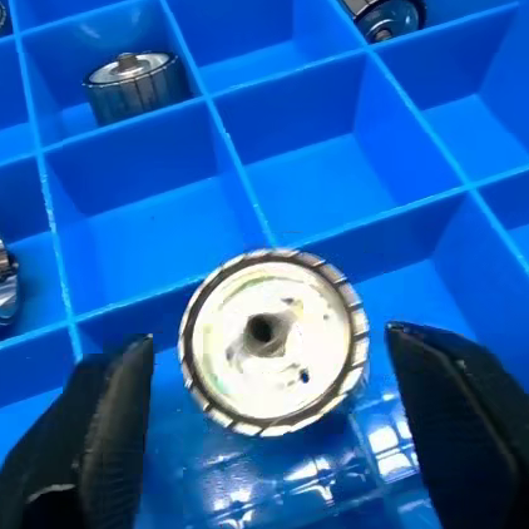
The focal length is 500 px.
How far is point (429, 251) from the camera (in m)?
0.14
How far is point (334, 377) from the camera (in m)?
0.10
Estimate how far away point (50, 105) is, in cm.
17.4
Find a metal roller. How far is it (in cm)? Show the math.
Position in the image: (275, 326)
Endpoints: (194, 396), (350, 285)
Span in the image = sqrt((350 - 194)**2 + (396 - 285)**2) = 191 px
Actual span ~ 4.0 cm
Depth = focal length * actual span / span in the image = 500 * 4.0 / 191 = 10.5 cm
